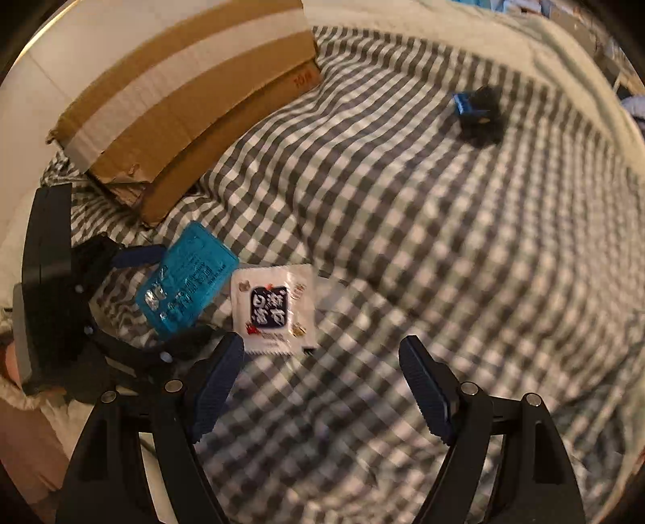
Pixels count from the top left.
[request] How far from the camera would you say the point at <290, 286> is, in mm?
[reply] Approximately 175 millimetres.
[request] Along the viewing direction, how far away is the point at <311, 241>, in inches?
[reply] Somewhere near 7.4 inches.
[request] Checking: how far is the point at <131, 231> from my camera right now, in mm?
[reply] That's 198 millimetres.
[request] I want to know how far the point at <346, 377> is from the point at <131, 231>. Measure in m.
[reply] It comes to 0.243 metres.
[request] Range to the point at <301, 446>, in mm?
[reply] About 125 millimetres.
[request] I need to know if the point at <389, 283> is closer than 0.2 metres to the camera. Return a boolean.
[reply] True
